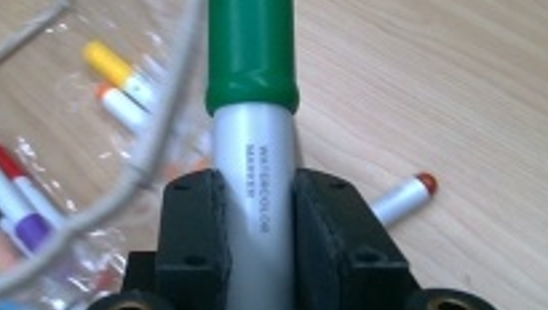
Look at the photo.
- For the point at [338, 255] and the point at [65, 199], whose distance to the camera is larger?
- Depth comparison of the point at [338, 255] and the point at [65, 199]: the farther is the point at [65, 199].
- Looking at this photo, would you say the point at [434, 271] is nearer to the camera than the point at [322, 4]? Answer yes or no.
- Yes.
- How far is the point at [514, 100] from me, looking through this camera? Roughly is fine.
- From the lens, the point at [514, 100] is about 362mm away.
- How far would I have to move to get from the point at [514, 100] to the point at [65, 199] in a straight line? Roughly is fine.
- The distance separating the point at [514, 100] and the point at [65, 199] is roughly 273mm.
